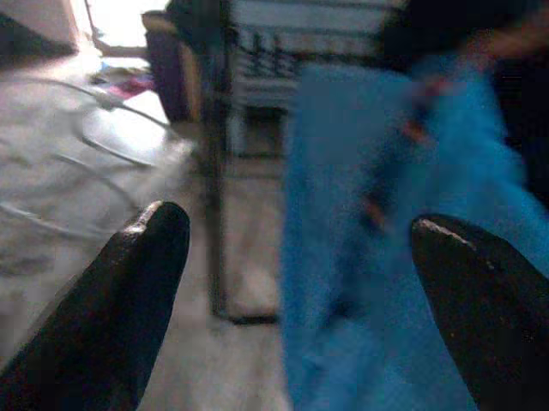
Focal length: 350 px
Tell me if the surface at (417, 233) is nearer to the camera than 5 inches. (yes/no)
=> Yes.
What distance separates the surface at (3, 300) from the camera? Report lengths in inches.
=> 33 inches.
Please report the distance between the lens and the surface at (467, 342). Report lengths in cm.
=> 8 centimeters.
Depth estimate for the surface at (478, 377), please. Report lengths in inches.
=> 3 inches.
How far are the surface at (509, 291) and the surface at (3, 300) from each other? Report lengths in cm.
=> 107 centimeters.
